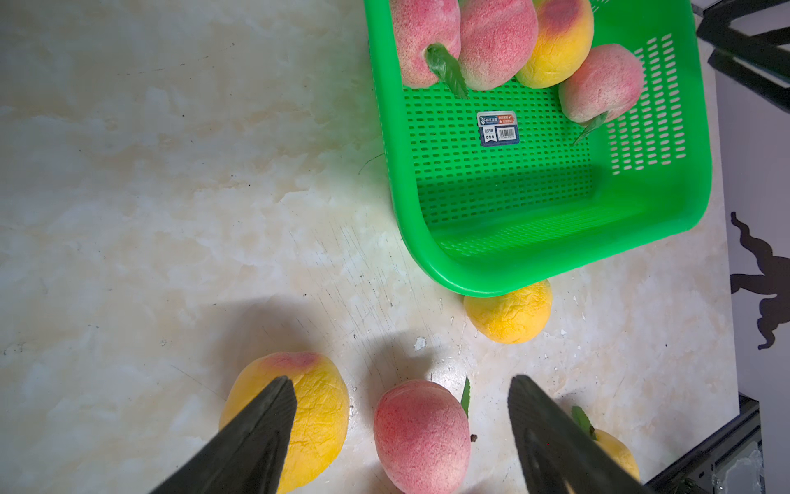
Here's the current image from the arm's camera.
Question: Check whether the label lies right of the TCP. (yes/no)
Answer: yes

Question: up or down in the cam view to aim at the label
Answer: up

Question: Left/right offset of the green basket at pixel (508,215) with respect to the end effector?
Answer: 12.1 centimetres to the right

Question: Along the approach vector, what's the offset from the TCP to the label?
Answer: 25.4 centimetres

Question: What's the camera's distance to the green basket?
Answer: 29.8 centimetres

